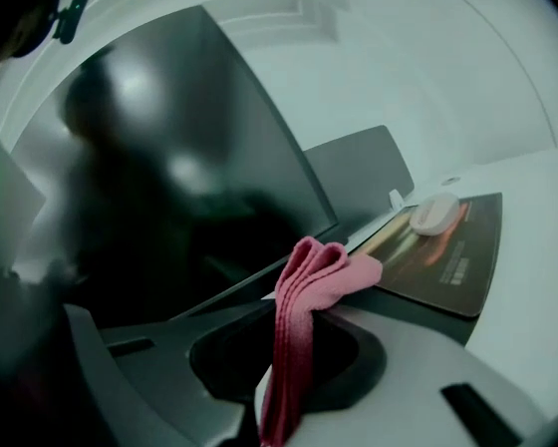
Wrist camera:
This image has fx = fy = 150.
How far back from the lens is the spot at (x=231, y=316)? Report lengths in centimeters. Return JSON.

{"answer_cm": 7.3}

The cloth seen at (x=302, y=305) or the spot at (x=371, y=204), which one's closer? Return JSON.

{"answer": "cloth seen at (x=302, y=305)"}

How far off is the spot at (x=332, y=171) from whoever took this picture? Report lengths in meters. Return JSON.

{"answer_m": 0.344}

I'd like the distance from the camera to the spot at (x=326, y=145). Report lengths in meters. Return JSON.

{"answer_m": 0.351}

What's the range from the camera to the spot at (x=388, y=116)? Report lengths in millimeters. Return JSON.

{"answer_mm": 462}

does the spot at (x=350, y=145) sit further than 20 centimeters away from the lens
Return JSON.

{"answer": true}

